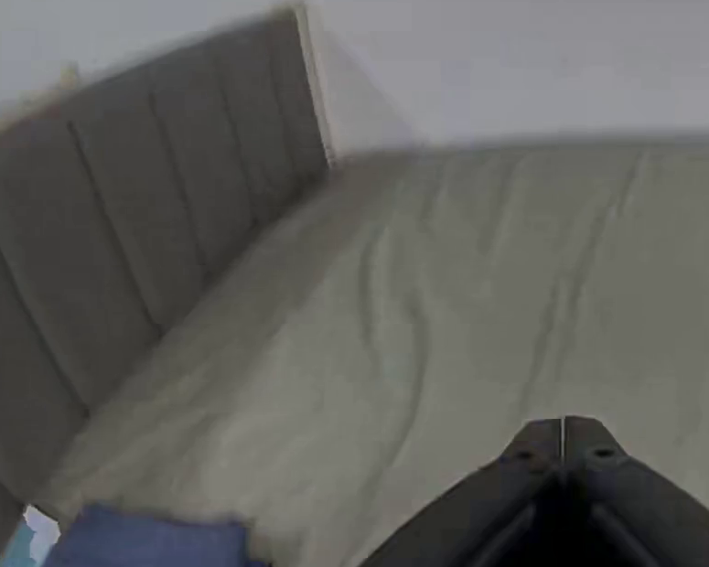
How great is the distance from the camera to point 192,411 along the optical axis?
0.613m

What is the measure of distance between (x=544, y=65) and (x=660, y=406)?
31.26 inches

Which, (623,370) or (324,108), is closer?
(623,370)

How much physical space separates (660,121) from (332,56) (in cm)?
75.5

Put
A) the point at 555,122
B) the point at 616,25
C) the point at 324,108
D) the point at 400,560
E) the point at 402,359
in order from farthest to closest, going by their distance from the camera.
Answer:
the point at 324,108 → the point at 555,122 → the point at 616,25 → the point at 402,359 → the point at 400,560

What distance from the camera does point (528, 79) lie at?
3.221 feet

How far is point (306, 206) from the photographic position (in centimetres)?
102.6

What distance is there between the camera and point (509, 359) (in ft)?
1.734

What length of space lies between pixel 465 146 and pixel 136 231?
69.5 centimetres

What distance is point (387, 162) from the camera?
112.6 cm

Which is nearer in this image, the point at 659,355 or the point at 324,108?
the point at 659,355

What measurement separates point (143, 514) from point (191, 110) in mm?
590

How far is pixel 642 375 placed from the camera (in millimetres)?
447

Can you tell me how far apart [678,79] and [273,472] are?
3.261 ft

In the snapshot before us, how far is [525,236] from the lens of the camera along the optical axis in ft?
2.349

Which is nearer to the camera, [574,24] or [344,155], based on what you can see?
[574,24]

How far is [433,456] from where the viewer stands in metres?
0.463

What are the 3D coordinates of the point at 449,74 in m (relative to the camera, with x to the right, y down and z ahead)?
(0.187, -0.448, 1.049)

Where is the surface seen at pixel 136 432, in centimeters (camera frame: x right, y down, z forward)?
(-27.3, 17.8, 60.6)

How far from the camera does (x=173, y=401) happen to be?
25.12 inches

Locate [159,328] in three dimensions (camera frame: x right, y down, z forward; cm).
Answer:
(-29.8, 7.2, 77.8)

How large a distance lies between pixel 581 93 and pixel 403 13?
16.59 inches

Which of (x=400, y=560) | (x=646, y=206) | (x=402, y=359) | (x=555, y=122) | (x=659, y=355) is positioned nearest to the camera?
(x=400, y=560)
